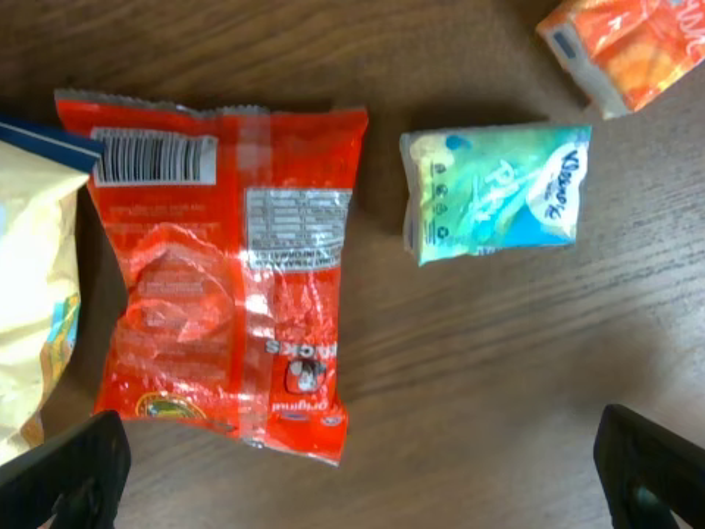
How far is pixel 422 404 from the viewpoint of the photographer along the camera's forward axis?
253 mm

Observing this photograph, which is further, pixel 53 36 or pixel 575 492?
pixel 575 492

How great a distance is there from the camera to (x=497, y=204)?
18.8cm

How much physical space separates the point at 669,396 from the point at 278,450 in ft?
0.726

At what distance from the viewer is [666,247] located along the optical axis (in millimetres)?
236

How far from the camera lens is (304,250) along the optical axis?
182 millimetres

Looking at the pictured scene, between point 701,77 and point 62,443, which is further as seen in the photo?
point 701,77

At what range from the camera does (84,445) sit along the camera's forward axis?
0.082 metres

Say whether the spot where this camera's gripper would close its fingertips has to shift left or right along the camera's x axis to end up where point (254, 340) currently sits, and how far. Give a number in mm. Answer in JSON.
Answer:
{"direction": "left", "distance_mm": 42}

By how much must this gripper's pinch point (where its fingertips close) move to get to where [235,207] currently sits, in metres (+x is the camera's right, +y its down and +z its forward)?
(-0.043, -0.054, 0.077)

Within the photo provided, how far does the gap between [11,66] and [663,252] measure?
0.304 metres

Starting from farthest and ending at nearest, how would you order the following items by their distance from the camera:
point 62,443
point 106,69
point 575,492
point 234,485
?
point 575,492
point 234,485
point 106,69
point 62,443

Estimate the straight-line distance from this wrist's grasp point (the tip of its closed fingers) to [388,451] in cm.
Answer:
18.1

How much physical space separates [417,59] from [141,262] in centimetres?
13.8

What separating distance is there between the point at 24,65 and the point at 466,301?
0.214m

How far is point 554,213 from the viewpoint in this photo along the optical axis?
0.647 ft

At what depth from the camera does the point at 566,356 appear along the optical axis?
0.252m

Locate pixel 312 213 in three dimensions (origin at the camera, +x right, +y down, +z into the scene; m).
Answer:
(-0.015, -0.019, 0.180)

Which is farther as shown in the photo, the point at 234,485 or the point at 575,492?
the point at 575,492

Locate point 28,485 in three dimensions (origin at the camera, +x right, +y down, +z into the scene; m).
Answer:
(-0.047, 0.032, 0.069)

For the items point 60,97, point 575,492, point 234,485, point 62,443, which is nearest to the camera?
point 62,443

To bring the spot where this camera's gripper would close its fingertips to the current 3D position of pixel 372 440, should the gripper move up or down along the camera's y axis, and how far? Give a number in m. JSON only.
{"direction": "down", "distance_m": 0.061}

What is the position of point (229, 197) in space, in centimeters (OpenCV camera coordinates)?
(-4.4, -2.4, 17.1)

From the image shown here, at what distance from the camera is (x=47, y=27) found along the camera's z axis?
184 millimetres

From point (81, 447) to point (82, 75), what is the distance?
164mm

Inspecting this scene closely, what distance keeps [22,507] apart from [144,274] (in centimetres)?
12.5

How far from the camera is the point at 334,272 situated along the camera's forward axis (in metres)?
0.193
